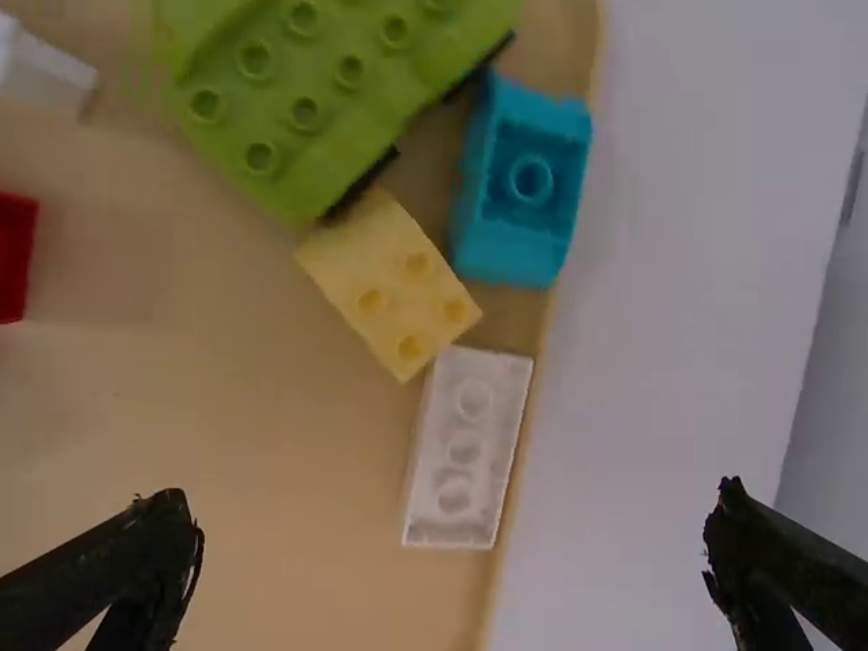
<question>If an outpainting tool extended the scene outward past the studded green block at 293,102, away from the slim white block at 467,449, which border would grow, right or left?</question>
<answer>left</answer>
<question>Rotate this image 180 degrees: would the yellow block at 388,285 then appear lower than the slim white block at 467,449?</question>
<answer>yes</answer>
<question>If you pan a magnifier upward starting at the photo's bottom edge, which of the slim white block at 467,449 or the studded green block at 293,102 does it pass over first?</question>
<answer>the slim white block</answer>
